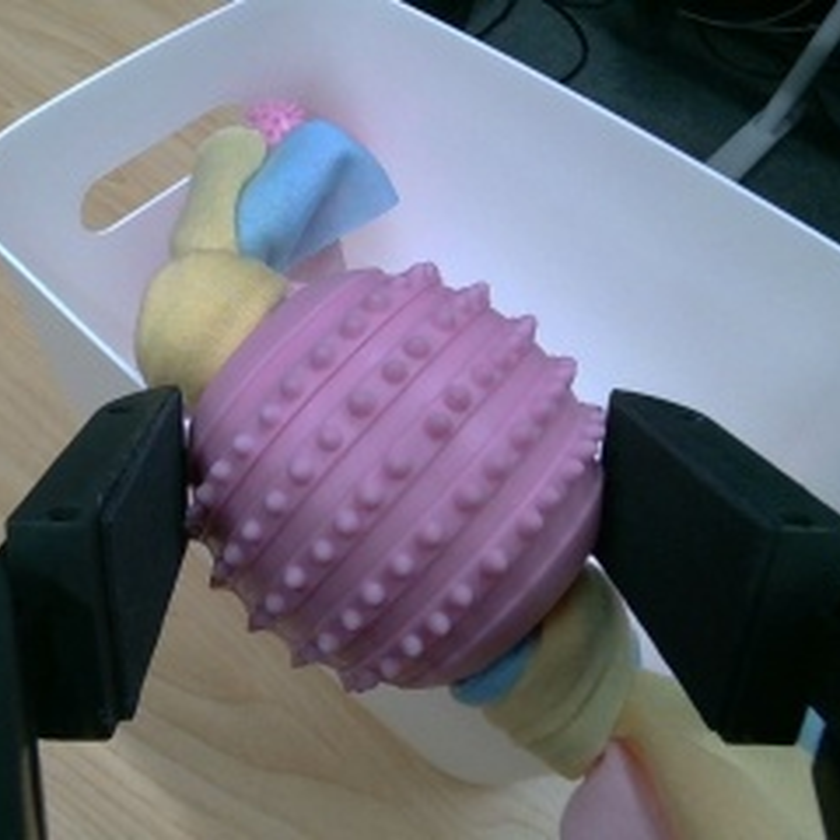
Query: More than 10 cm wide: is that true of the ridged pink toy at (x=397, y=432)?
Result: no
